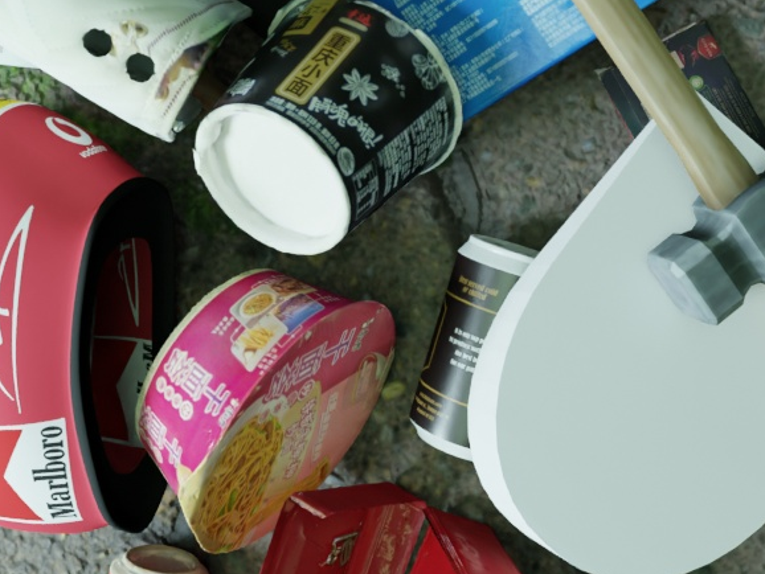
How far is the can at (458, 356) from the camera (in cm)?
75.5
